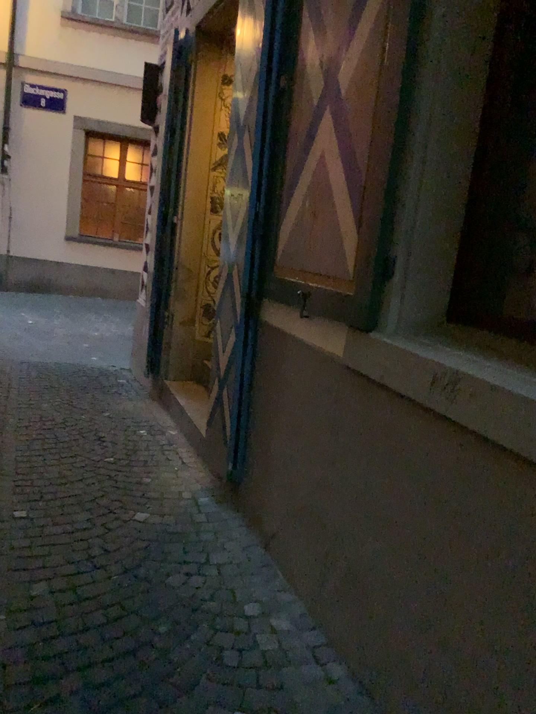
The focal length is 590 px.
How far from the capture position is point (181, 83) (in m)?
4.35

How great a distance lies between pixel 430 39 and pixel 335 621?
73.2 inches

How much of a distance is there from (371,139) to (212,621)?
1720mm

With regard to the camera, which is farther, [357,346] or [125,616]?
[125,616]

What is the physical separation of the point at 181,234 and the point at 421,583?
11.3 feet

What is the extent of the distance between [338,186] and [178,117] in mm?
2731

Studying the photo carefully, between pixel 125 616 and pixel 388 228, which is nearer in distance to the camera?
pixel 388 228

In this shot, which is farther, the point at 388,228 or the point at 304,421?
the point at 304,421

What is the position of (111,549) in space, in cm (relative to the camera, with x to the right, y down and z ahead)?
(-66, 85, 251)

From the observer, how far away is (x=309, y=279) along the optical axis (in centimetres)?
228

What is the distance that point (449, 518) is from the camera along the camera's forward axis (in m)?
1.50

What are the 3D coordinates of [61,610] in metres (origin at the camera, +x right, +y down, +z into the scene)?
(-0.72, 0.91, 2.07)

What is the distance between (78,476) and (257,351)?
1284 mm

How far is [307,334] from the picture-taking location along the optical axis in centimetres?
232

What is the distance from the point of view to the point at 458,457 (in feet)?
4.87

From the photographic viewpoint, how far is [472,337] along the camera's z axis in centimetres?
171

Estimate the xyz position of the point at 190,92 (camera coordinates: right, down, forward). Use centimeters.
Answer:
(-57, -189, 436)

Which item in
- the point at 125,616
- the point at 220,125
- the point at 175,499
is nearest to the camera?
the point at 125,616

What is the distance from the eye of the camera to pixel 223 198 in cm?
296

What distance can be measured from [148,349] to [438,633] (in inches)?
142

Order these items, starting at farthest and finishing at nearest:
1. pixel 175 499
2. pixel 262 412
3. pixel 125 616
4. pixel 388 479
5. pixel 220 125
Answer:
pixel 220 125 → pixel 175 499 → pixel 262 412 → pixel 125 616 → pixel 388 479

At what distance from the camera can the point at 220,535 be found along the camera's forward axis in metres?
2.70

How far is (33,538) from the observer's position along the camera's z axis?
255 cm
